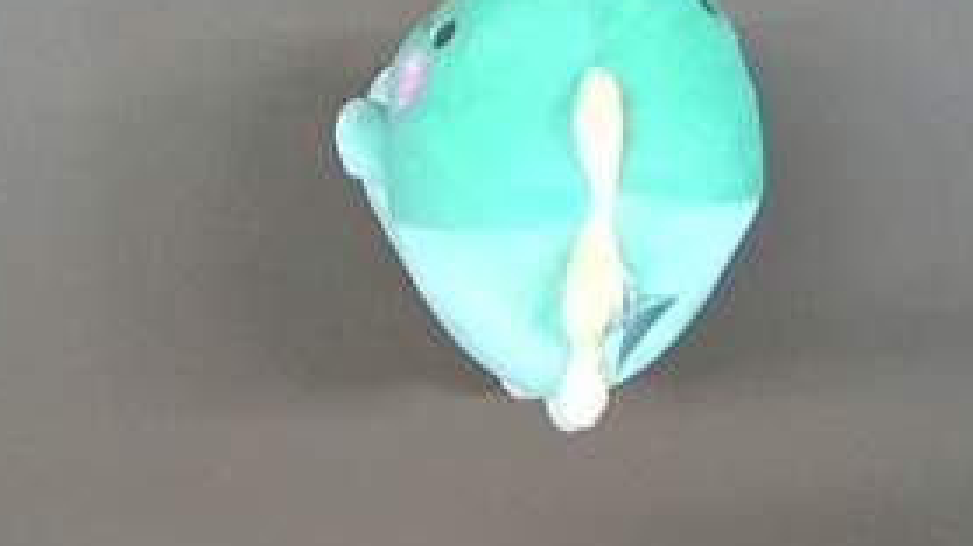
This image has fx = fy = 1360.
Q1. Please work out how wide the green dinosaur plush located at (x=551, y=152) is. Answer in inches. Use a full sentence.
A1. A gripper closing on the green dinosaur plush located at (x=551, y=152) needs an opening of about 4.2 inches.

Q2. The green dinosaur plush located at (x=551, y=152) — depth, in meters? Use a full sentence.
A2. Relative to the camera, the green dinosaur plush located at (x=551, y=152) sits at a depth of 0.336 meters.

